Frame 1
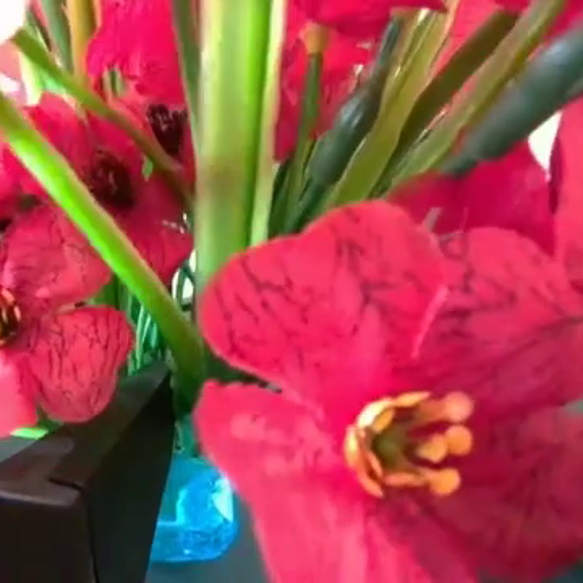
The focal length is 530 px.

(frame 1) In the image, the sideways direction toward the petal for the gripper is left.
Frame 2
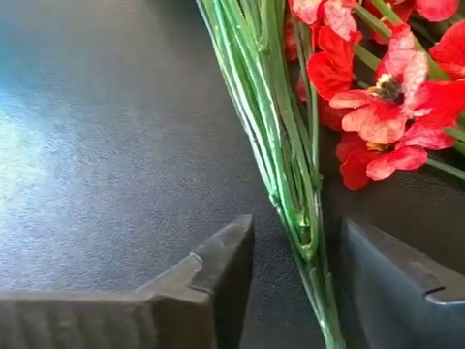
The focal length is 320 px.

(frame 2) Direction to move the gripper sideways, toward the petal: right.
